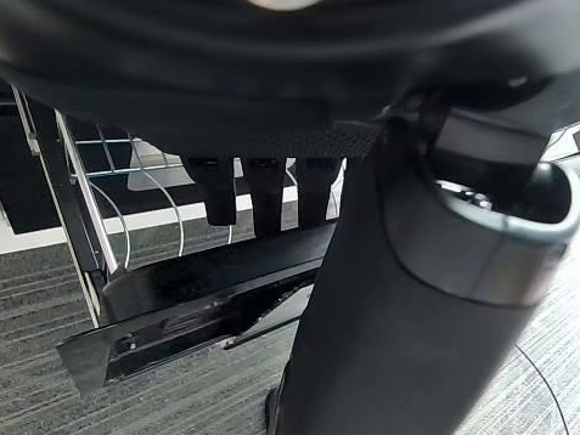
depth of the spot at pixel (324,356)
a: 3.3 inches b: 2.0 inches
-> a
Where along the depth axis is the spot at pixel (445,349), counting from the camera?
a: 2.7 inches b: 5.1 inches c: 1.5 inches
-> a
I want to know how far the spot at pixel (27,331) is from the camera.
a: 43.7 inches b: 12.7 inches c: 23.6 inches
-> c
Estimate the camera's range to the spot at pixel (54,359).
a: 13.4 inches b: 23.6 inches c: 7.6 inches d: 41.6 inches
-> b
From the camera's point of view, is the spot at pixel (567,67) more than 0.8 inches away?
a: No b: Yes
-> b
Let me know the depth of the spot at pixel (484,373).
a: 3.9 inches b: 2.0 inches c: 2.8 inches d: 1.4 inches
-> c
